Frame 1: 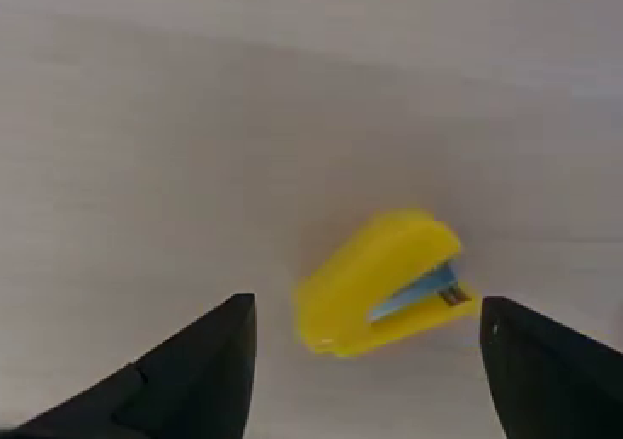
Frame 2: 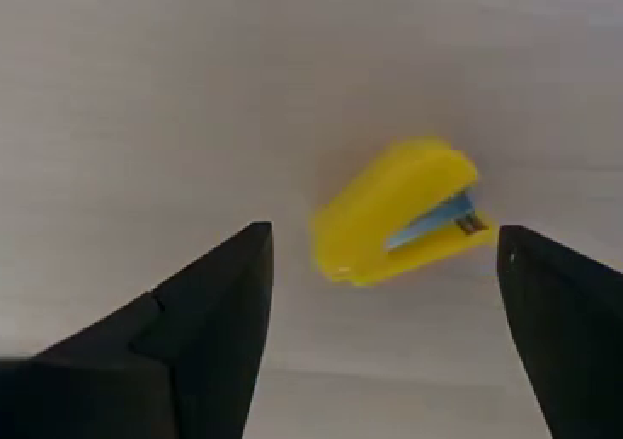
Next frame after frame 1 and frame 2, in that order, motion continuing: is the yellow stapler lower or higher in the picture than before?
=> higher
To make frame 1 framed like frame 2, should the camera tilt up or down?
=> down
